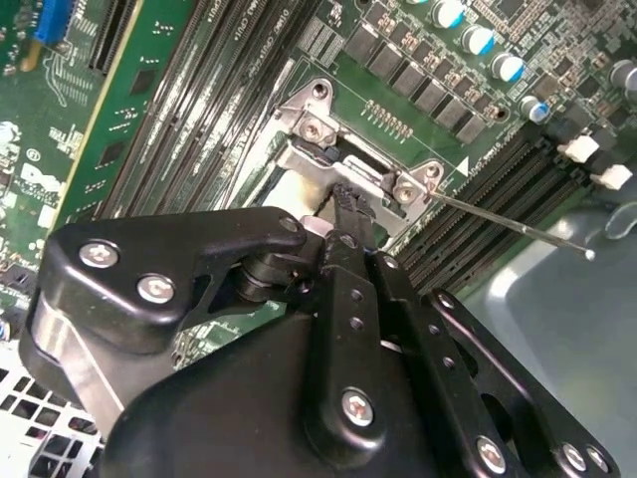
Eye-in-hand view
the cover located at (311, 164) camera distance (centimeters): 15.5
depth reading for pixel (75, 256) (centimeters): 6.6
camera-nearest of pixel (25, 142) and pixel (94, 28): pixel (94, 28)
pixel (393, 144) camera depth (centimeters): 15.6
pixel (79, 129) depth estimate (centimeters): 15.4
